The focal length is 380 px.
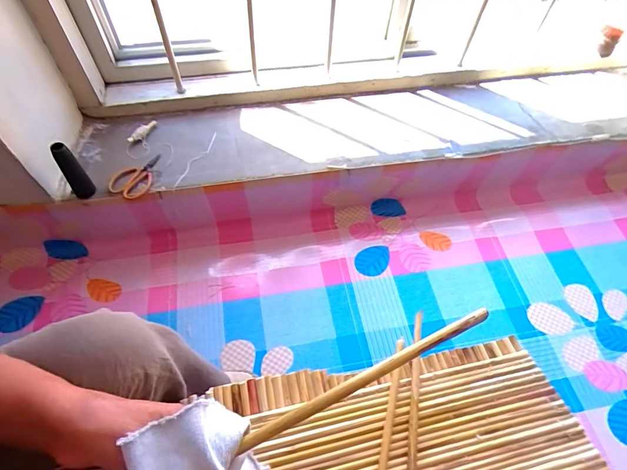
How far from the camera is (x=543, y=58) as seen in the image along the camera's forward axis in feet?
3.09

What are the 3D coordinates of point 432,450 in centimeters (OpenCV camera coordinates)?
(13.1, 23.7, 41.9)

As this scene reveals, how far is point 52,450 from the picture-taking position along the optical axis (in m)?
0.27

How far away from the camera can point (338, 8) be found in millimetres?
686

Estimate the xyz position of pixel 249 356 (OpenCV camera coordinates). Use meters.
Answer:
(-0.124, 0.235, 0.737)

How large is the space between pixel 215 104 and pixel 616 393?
100.5 cm

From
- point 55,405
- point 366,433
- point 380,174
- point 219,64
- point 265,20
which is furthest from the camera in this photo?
point 219,64

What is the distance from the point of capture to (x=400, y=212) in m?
0.92

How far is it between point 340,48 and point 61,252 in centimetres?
74.9

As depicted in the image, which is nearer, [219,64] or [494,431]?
[494,431]

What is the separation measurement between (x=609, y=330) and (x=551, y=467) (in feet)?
1.59

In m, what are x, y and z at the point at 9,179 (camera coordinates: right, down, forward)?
(-0.527, -0.096, 0.662)

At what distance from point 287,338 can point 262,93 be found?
562 mm

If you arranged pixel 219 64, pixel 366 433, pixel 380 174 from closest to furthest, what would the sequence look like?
pixel 366 433, pixel 380 174, pixel 219 64

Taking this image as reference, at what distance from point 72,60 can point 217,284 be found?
21.76 inches

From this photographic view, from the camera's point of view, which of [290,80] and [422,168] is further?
[290,80]

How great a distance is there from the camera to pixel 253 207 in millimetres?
866

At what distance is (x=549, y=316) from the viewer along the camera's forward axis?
77.7 centimetres

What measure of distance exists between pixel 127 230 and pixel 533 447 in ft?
2.63

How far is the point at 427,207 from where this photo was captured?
977 millimetres

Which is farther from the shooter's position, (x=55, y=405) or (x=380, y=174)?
(x=380, y=174)

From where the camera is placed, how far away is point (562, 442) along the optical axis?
0.43m

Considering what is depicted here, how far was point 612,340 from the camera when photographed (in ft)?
2.47
